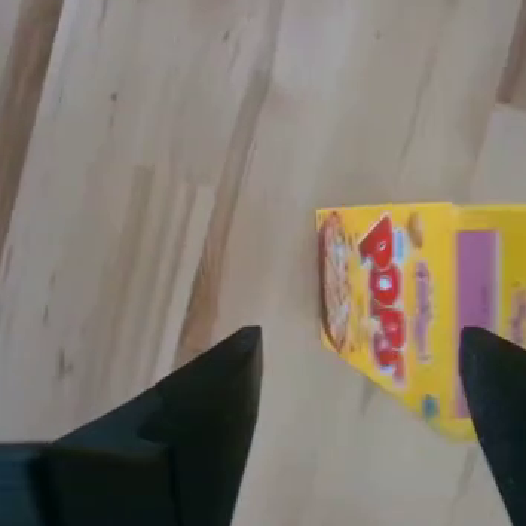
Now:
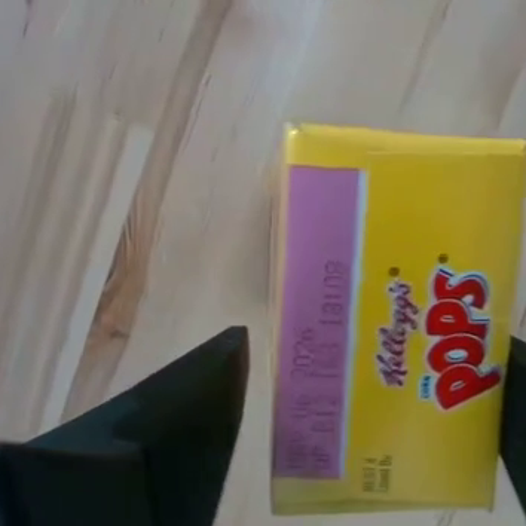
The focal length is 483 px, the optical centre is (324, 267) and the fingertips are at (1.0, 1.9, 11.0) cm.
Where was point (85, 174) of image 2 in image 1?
[165, 228]
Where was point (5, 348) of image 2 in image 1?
[110, 371]
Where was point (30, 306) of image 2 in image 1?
[128, 335]
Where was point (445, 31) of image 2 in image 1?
[431, 93]
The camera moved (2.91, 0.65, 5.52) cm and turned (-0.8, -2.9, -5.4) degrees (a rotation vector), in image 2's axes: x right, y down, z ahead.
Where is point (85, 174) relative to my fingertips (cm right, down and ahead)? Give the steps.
In image 1: (165, 228)
Lens distortion: small
With the camera's turn undone = (165, 228) rotated by (0.8, 2.9, 5.4) degrees = (196, 208)
Parallax in x = 196 - 85 = 111 px
Pixels from centre = 196 - 324 = -128 px
Depth = (focal length * move right - pixels from centre * move ahead) / parallax = (483 * 2.91 - (-128) * 5.52) / 111 = (1405.53 - (-706.56)) / 111 = 2112.09 / 111 = 19.0 cm
Right of the camera = (x - centre x) * depth / focal length = (85 - 324) * 19.0 / 483 = -9.4 cm
Down from the camera = (y - centre y) * depth / focal length = (174 - 267) * 19.0 / 483 = -3.7 cm
From the fingertips = (right, down, depth) - fingertips = (-9.4, -3.7, 19.0) - (1.0, 1.9, 11.0) = (-10.4, -5.6, 8.0) cm
Between the fingers? no
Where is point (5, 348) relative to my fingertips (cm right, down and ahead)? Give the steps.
In image 1: (110, 371)
Lens distortion: small
With the camera's turn undone = (110, 371) rotated by (0.8, 2.9, 5.4) degrees = (131, 343)
Parallax in x = 131 - 5 = 126 px
Pixels from centre = 131 - 324 = -193 px
Depth = (focal length * move right - pixels from centre * move ahead) / parallax = (483 * 2.91 - (-193) * 5.52) / 126 = (1405.53 - (-1065.36)) / 126 = 2470.89 / 126 = 19.6 cm
Right of the camera ~ -13.1 cm
Down from the camera ~ 3.3 cm
From the fingertips = (right, down, depth) - fingertips = (-13.1, 3.3, 19.6) - (1.0, 1.9, 11.0) = (-14.1, 1.4, 8.6) cm
Between the fingers? no
